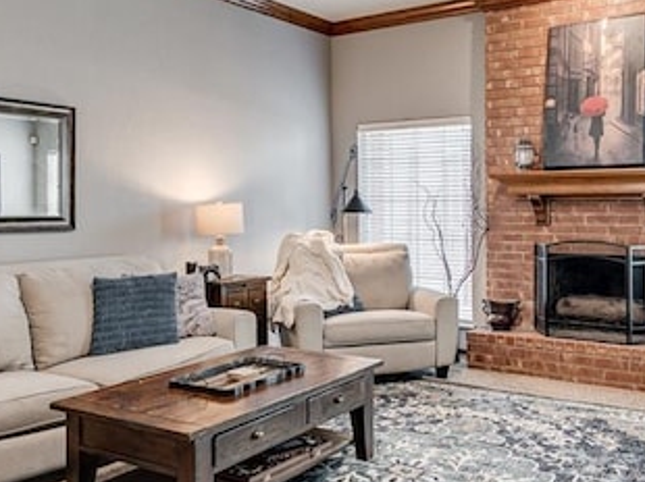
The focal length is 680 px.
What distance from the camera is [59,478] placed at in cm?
342

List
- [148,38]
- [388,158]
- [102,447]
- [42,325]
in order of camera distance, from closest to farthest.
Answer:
[102,447] < [42,325] < [148,38] < [388,158]

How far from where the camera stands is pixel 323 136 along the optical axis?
247 inches

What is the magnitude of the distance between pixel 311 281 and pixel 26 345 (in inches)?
72.9

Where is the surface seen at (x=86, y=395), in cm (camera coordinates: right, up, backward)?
(-92, -62, -298)

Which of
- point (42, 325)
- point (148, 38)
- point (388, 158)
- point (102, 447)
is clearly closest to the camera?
point (102, 447)

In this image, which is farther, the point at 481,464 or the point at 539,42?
the point at 539,42

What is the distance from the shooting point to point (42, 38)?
14.2 feet

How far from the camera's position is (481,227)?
5.41 meters

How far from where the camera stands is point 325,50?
6310 millimetres

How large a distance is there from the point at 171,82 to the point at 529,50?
265 cm

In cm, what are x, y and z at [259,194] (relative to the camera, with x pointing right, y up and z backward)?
(-48, 39, -565)

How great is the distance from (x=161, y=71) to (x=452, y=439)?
10.4ft

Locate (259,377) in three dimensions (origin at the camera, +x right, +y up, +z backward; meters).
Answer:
(-0.25, -0.58, -3.03)

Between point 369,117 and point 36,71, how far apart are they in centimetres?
275

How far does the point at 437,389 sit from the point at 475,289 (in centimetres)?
122

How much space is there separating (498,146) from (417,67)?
110 cm

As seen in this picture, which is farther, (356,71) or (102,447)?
(356,71)

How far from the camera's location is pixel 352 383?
127 inches

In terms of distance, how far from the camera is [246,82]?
553 centimetres

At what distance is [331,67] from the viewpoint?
6.35 metres

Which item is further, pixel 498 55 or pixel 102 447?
pixel 498 55

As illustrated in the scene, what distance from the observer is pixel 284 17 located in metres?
5.84
